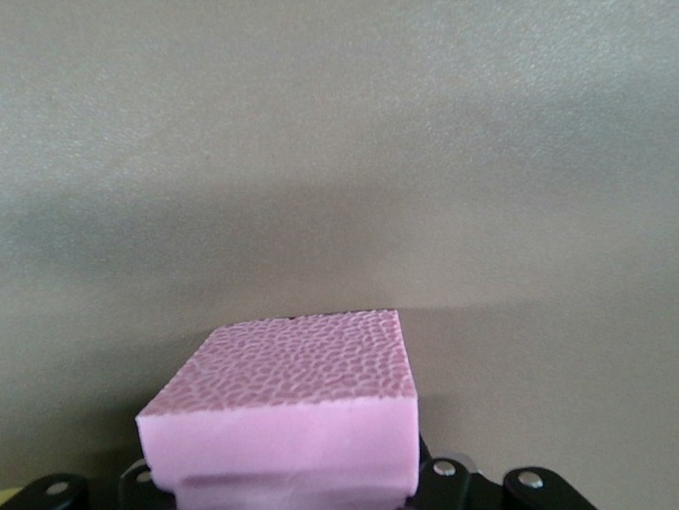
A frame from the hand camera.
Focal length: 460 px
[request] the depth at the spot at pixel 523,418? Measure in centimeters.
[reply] 16.3
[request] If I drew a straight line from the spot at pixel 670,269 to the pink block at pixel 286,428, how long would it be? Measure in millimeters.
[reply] 136
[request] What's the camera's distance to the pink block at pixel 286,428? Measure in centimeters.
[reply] 9.4
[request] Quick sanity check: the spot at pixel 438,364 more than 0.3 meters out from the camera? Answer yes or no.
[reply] No
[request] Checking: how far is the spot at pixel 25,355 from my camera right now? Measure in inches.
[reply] 6.3
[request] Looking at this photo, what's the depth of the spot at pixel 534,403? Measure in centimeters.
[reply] 16.2
